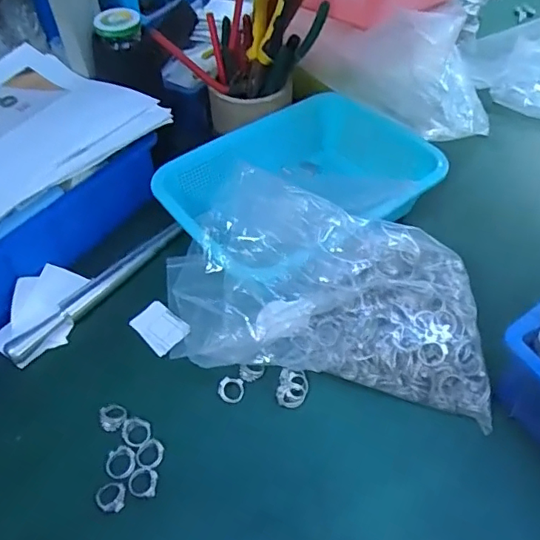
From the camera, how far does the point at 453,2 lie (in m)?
0.778

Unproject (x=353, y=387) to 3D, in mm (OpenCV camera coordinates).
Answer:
(72, 101, 465)

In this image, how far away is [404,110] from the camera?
0.608 metres

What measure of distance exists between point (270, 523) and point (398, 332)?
174 millimetres

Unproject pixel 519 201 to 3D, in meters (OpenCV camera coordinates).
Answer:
(0.297, -0.081, 0.643)

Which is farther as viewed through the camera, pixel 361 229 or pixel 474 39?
pixel 474 39

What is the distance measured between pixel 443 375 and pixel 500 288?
7.61 inches

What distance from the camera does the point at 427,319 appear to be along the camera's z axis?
43.1 cm

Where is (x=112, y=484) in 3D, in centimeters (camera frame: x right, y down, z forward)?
(-12.1, 16.5, 41.5)

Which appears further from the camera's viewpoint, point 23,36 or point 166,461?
point 23,36

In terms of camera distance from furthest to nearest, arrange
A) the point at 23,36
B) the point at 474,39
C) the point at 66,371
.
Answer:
the point at 23,36
the point at 474,39
the point at 66,371

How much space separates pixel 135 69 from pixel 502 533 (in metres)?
0.562

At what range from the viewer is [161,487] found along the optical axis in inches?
16.62

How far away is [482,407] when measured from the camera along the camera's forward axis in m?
0.433

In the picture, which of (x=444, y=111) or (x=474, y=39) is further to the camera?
(x=474, y=39)

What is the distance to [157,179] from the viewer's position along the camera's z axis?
0.544 metres

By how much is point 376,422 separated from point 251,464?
10.7 cm

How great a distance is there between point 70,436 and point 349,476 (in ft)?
0.766

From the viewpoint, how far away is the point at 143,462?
431 millimetres

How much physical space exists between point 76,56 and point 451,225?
45.5cm

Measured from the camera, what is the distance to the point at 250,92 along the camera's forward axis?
615 mm

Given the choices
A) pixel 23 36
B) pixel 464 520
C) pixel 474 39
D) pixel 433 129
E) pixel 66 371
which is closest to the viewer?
pixel 464 520

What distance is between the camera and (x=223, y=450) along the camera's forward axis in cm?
44.3
